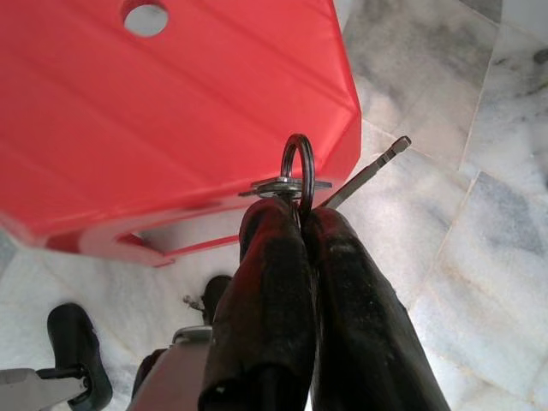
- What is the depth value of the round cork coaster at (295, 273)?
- round cork coaster not visible
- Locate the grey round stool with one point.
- no grey round stool in this image
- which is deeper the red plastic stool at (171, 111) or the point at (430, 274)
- the point at (430, 274)
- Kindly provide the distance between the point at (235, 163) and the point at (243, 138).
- ~18 mm
